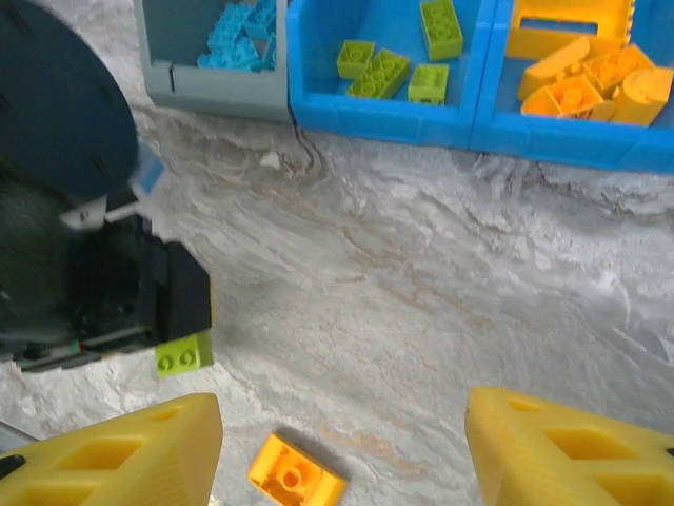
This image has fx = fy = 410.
(1) If the camera had to face the grey-blue bin at column 216, row 90 squarely, which way would it rotate, right or left?
Options: left | right
Solution: left
(2) If the robot turns its camera a little to the left, does the grey-blue bin at column 216, row 90 move toward the middle of the view?
Options: no | yes
Solution: yes
(3) If this scene were split into depth-ordered layers for compositing, would the layer for the blue bricks at column 242, row 42 sit below the layer for the orange brick at column 296, row 478?
Options: yes | no
Solution: yes
